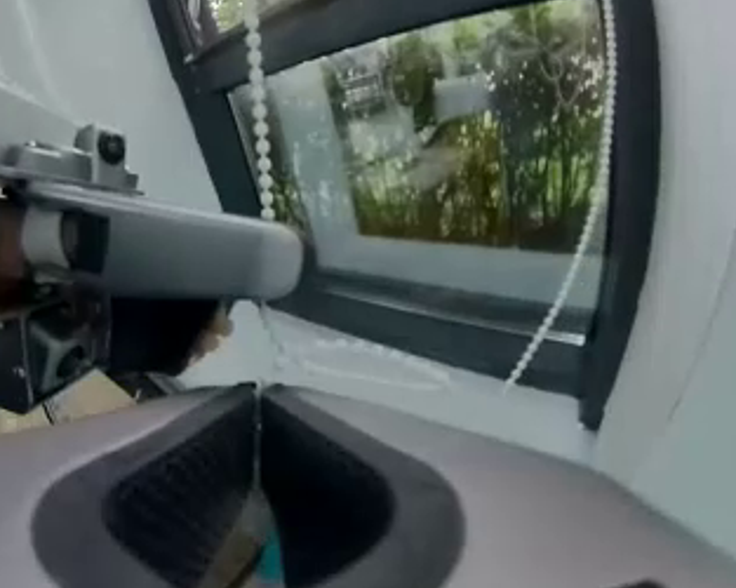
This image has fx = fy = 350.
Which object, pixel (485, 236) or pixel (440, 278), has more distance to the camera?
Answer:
pixel (440, 278)
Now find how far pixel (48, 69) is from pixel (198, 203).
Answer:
Looks like 41.9 centimeters.
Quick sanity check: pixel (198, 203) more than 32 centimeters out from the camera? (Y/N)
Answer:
Y.
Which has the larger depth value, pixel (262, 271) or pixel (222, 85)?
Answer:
Probably pixel (222, 85).
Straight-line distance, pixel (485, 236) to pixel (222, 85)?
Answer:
I'd say 61.0 centimeters.
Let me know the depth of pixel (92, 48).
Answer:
Close to 41.2 centimeters.
